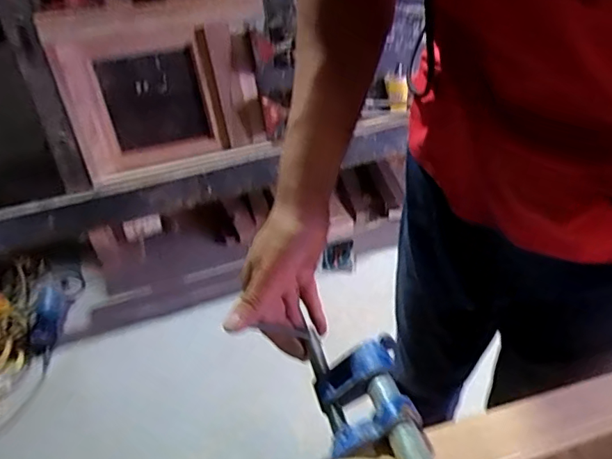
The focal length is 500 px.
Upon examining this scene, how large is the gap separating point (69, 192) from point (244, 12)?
713mm

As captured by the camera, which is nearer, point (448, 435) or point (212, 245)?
point (448, 435)

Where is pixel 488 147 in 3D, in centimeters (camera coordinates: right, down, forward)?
(16.8, -7.6, 44.8)

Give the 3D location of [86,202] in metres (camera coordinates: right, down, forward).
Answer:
(-0.630, -0.077, 1.538)

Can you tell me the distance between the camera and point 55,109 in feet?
4.470

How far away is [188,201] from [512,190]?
1.159m

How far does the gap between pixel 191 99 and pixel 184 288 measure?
62.3 centimetres

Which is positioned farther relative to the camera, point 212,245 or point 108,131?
point 212,245

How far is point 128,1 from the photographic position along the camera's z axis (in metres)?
1.369

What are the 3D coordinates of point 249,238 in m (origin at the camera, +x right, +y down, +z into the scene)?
(-0.207, 0.035, 1.918)

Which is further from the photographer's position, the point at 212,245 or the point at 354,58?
the point at 212,245

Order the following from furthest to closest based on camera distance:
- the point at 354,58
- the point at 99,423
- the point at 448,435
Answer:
the point at 99,423 → the point at 354,58 → the point at 448,435

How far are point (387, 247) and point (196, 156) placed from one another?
0.754m

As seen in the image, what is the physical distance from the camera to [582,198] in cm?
40.5

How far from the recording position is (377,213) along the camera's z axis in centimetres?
186.8

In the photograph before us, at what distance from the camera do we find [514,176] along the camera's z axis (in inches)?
17.58

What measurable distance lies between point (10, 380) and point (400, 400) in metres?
1.358

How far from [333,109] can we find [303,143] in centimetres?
4.4

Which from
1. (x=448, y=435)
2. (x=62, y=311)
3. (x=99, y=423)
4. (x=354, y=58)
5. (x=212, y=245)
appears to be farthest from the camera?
(x=212, y=245)

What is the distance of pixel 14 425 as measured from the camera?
1.336 m

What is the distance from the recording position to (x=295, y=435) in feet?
4.296

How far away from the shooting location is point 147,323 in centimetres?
163.4

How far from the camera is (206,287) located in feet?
5.798
